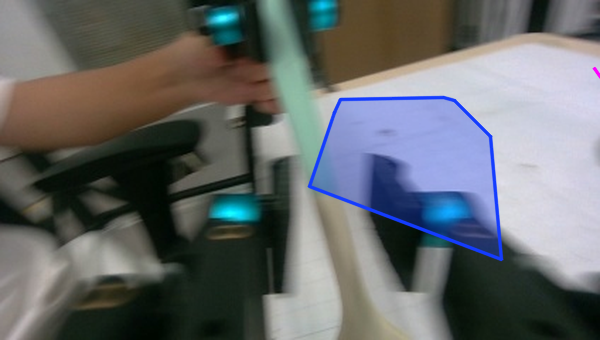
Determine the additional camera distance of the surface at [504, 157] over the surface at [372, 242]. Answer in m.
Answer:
0.049 m
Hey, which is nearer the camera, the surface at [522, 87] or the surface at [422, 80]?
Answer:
The surface at [522, 87]
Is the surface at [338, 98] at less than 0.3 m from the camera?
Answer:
No
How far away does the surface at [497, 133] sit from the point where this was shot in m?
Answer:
0.339 m
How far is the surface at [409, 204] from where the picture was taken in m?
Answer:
0.077 m
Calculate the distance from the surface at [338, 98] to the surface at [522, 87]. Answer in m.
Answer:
0.259 m
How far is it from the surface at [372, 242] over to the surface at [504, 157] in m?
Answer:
0.167 m
